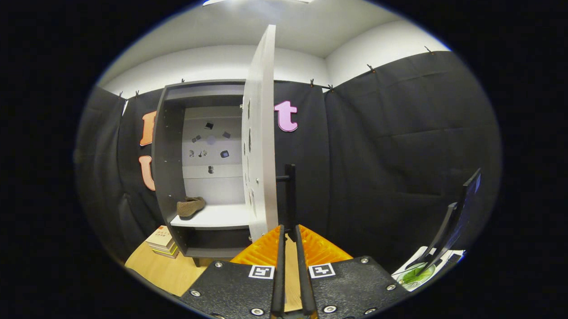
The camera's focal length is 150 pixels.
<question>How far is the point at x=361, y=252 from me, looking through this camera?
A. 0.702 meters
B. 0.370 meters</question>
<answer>A. 0.702 meters</answer>
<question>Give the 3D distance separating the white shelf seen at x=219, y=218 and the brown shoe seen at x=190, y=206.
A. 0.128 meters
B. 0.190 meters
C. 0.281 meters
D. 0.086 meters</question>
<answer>A. 0.128 meters</answer>
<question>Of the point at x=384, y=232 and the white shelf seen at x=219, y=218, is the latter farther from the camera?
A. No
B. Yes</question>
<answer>A. No</answer>
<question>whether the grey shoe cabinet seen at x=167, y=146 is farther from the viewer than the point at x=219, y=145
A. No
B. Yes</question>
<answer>A. No</answer>
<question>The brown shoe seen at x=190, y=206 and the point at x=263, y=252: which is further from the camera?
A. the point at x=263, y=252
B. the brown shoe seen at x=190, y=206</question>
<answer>B. the brown shoe seen at x=190, y=206</answer>
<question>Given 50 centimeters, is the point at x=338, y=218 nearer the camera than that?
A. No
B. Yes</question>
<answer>A. No</answer>
